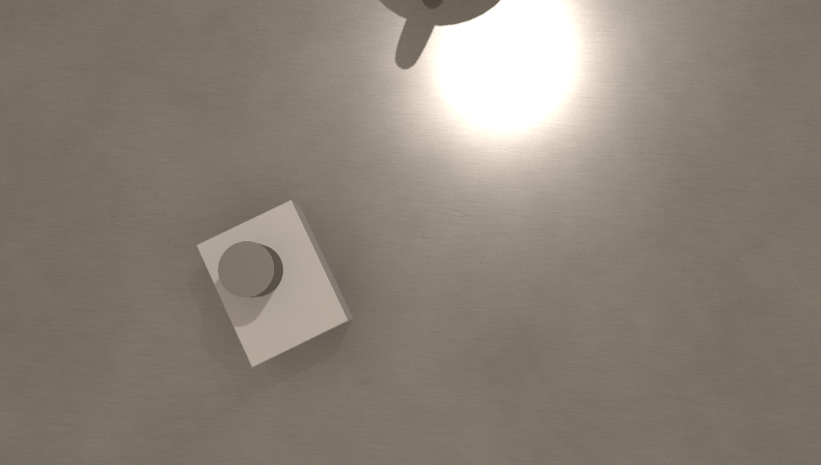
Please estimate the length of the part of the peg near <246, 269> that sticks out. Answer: 2 cm.
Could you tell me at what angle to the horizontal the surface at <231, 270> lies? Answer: 0 deg.
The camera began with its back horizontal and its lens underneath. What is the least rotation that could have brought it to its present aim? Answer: 5 deg.
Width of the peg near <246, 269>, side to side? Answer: 3 cm.
